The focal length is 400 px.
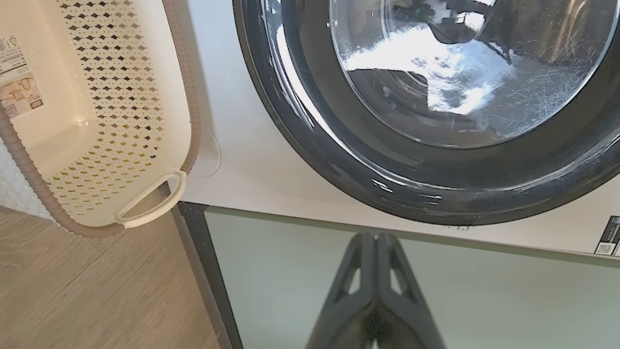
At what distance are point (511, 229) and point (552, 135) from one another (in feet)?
0.516

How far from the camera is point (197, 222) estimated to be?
2.379 feet

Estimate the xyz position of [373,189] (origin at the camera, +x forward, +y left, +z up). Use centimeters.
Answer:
(49.7, -8.0, -1.9)

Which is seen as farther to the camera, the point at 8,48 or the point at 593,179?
the point at 8,48

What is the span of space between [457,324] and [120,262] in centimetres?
54.4

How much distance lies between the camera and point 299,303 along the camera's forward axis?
745 mm

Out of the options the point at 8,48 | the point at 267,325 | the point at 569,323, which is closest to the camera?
the point at 8,48

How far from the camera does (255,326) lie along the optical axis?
2.726ft

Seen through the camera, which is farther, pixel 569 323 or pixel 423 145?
pixel 569 323

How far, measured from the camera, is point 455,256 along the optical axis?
22.35 inches

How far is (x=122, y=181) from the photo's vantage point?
0.513 m

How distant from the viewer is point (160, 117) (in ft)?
1.809

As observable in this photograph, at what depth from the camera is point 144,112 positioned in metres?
0.554

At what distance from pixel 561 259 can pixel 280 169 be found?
0.419m

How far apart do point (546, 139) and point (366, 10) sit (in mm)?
249

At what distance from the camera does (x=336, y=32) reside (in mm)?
473

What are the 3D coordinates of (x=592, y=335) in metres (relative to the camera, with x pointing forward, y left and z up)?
(0.554, -0.440, -0.254)

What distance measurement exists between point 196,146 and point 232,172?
0.292ft

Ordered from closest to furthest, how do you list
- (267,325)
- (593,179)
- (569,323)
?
(593,179) < (569,323) < (267,325)

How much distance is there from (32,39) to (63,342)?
1.243 feet

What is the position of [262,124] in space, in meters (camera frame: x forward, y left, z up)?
(0.563, 0.062, 0.068)

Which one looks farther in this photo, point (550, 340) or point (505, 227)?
point (550, 340)

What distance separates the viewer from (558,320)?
1.845 ft
